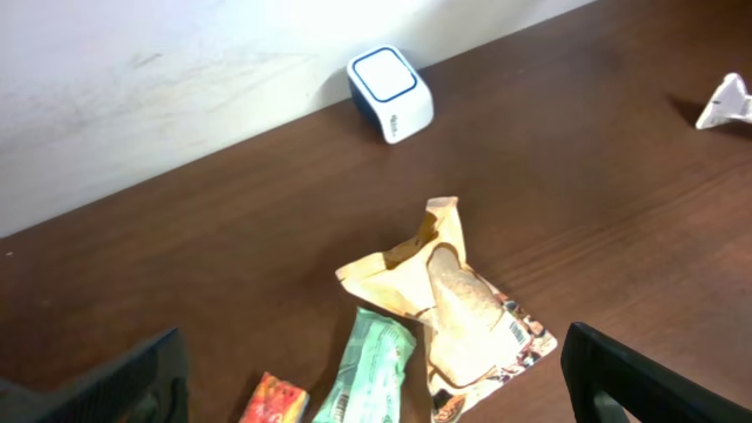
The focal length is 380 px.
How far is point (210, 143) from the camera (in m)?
0.610
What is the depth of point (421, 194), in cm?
52.2
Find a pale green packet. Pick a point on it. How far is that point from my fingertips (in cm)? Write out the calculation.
Where the fingertips would meet: at (373, 347), depth ≈ 9.5 cm
Pale green packet: at (361, 401), depth ≈ 34.8 cm
Ahead = object depth - fingertip depth = 34.8 - 9.5 = 25.3 cm
Right of the fingertips ≈ -1.4 cm
Down from the fingertips ≈ 13.9 cm
Total distance = √(ahead² + right² + down²) = √(25.3² + (-1.4)² + 13.9²) = 28.9 cm
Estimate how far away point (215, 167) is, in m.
0.601
